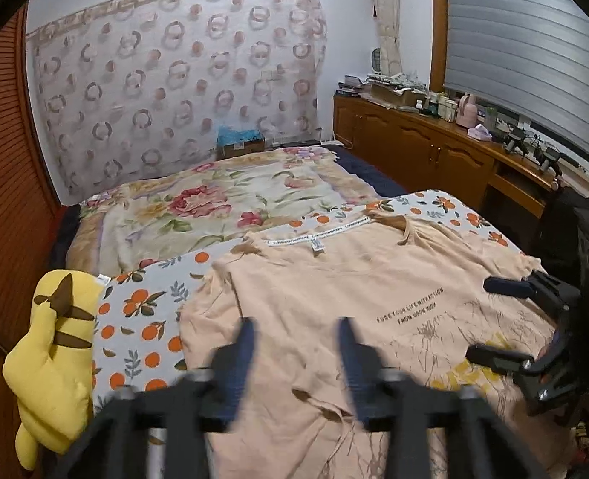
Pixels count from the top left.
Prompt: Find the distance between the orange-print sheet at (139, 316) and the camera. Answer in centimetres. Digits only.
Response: 27.3

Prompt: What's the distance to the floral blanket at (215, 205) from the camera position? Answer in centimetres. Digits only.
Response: 100.9

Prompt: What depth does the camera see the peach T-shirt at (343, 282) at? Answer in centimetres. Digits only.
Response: 31.5

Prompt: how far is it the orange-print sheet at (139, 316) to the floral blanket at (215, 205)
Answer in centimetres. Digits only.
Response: 78.0

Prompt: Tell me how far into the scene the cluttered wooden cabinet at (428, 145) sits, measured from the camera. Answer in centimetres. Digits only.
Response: 140.4

